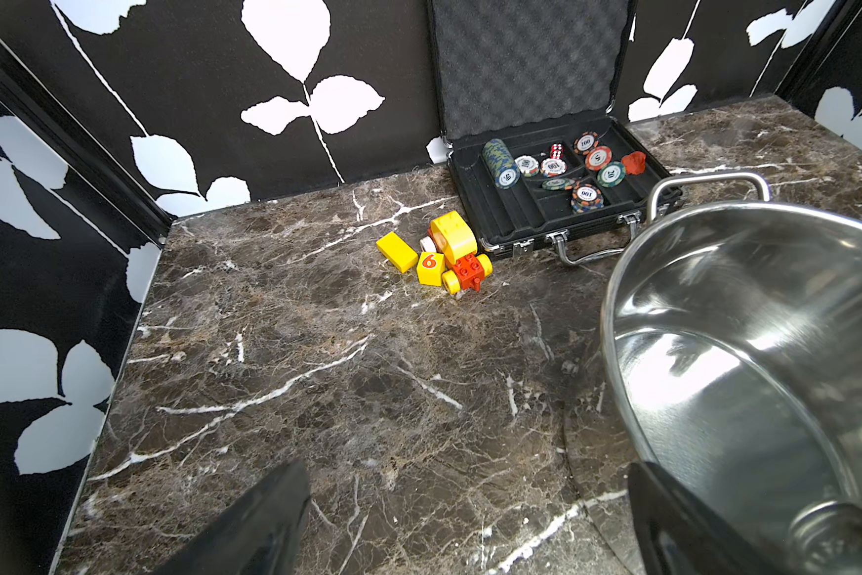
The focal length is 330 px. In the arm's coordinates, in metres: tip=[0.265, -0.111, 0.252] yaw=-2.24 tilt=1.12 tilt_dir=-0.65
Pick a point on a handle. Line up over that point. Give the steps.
Handle: pixel (752, 178)
Where the gripper would land: (474, 531)
Offset right in the image ≈ 0.228 m
Offset up in the image ≈ 0.210 m
Image right, in the arm's axes = (cos(yaw), sin(yaw)) = (cos(-2.24), sin(-2.24)) = (-0.620, -0.784)
Image up, in the arm's axes = (-sin(yaw), cos(yaw)) = (0.784, -0.620)
Move = offset right × image right + offset up × image up = 0.228 × (-0.620, -0.784) + 0.210 × (0.784, -0.620) = (0.023, -0.309) m
New position = tip + move = (0.265, -0.111) + (0.023, -0.309) = (0.288, -0.420) m
Distance to move = √(0.023² + (-0.309)²) = 0.310 m
Lined up already (within 0.02 m)? 0.310 ≥ 0.02, so no
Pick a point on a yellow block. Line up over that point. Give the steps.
Yellow block: pixel (393, 248)
Where the gripper would land: (474, 531)
Offset right in the image ≈ -0.105 m
Offset up in the image ≈ 0.296 m
Image right, in the arm's axes = (cos(yaw), sin(yaw)) = (cos(-2.24), sin(-2.24)) = (-0.620, -0.784)
Image up, in the arm's axes = (-sin(yaw), cos(yaw)) = (0.784, -0.620)
Move = offset right × image right + offset up × image up = -0.105 × (-0.620, -0.784) + 0.296 × (0.784, -0.620) = (0.297, -0.101) m
New position = tip + move = (0.265, -0.111) + (0.297, -0.101) = (0.562, -0.212) m
Distance to move = √(0.297² + (-0.101)²) = 0.314 m
Lined up already (within 0.02 m)? 0.314 ≥ 0.02, so no
